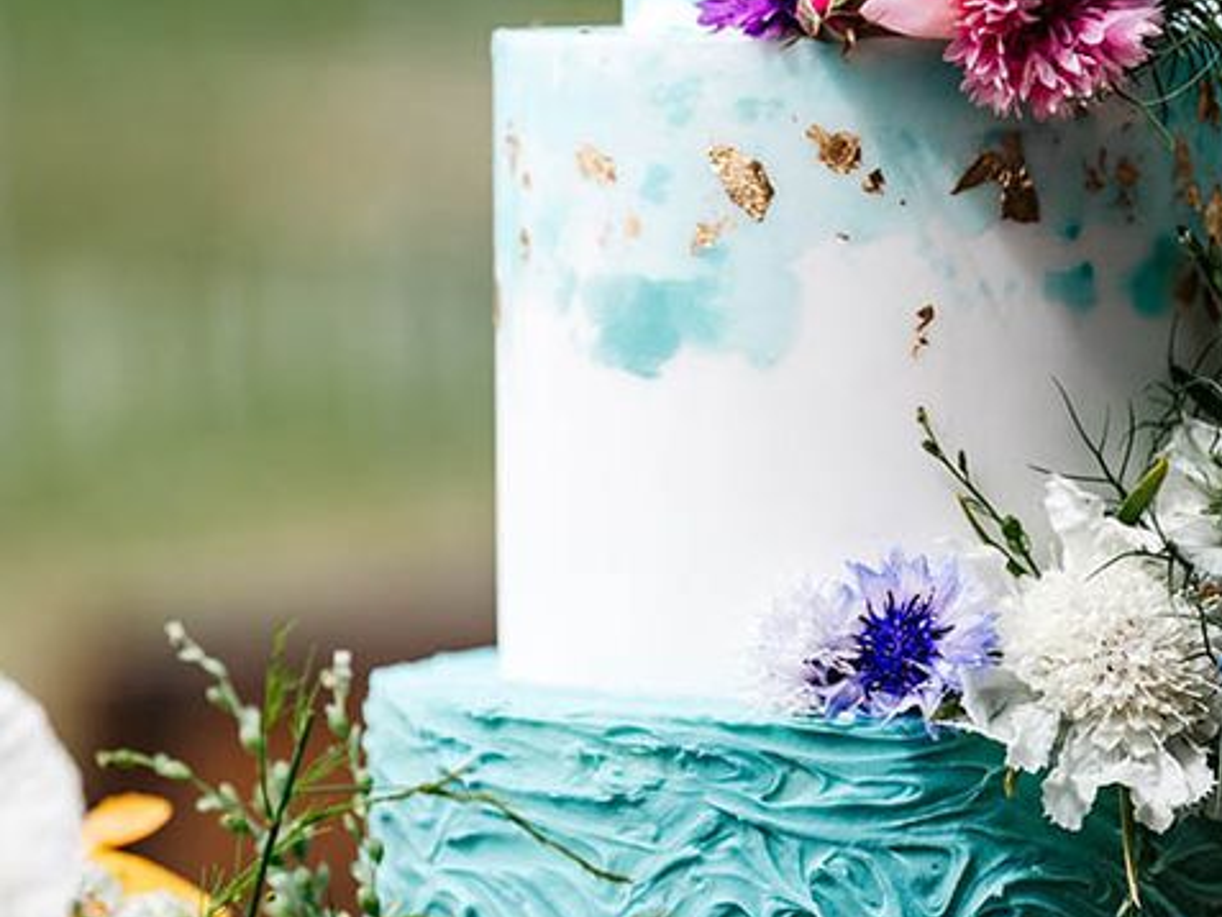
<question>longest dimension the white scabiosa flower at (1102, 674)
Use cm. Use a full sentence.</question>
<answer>End to end, the white scabiosa flower at (1102, 674) spans about 7.0 cm.</answer>
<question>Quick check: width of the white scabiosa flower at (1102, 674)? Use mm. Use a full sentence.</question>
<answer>The real-world width of the white scabiosa flower at (1102, 674) is close to 49 mm.</answer>
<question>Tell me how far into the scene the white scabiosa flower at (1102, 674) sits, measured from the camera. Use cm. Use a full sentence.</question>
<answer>The white scabiosa flower at (1102, 674) lies at roughly 98.4 cm from the camera.</answer>
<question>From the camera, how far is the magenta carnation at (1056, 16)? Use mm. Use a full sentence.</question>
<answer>Relative to the camera, the magenta carnation at (1056, 16) sits at a depth of 1001 mm.</answer>
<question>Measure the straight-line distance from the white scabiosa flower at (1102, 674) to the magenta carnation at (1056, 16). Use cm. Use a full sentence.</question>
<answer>Measured point to point, the white scabiosa flower at (1102, 674) and the magenta carnation at (1056, 16) are 13.1 cm apart.</answer>
